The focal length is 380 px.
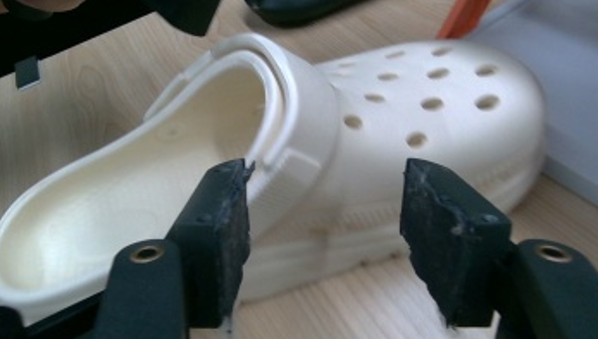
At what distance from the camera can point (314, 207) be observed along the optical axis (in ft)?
0.482

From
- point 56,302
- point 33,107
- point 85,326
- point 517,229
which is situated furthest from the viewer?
point 33,107

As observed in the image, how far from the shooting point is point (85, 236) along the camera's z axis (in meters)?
0.164

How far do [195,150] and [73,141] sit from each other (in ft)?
0.504

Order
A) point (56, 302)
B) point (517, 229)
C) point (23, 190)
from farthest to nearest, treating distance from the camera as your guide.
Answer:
point (23, 190) > point (517, 229) > point (56, 302)

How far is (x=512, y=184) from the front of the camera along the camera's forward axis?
0.169 metres

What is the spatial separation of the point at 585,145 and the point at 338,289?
149 mm

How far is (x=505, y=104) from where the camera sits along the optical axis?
0.154 m

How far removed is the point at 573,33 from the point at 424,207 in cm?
24.8

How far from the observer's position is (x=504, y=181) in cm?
16.4

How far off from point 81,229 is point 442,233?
0.154 m

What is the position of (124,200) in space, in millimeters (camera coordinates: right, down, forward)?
(-80, 14, 172)

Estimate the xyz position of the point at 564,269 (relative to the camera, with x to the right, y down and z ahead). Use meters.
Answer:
(0.045, 0.017, 0.064)

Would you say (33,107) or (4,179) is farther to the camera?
(33,107)

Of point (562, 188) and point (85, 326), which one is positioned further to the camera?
point (562, 188)

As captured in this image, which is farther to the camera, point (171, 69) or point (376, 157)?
point (171, 69)

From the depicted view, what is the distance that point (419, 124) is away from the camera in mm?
148

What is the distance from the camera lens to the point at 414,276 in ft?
0.579

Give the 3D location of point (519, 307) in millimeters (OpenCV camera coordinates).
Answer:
(39, 24, 66)

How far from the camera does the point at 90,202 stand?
171mm

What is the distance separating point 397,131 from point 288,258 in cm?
7.3

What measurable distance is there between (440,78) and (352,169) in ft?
0.201

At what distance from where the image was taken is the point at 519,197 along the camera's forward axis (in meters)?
0.181
